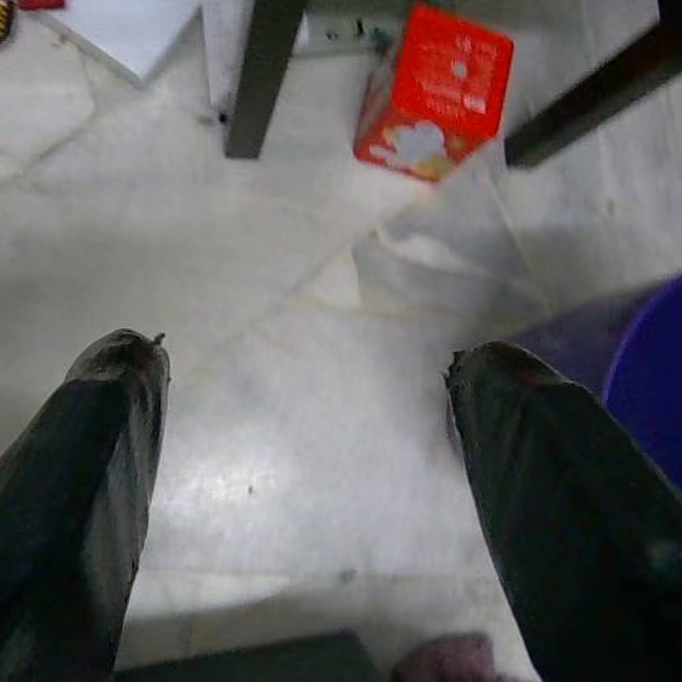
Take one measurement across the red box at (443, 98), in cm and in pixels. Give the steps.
True size: about 14.9 cm
Opposite edges: (371, 74), (502, 118)
Size in pixels = sqrt((502 - 371)^2 + (118 - 74)^2) = 138 px
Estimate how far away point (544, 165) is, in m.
0.71
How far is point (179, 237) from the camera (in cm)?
62.5
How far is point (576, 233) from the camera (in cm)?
71.3
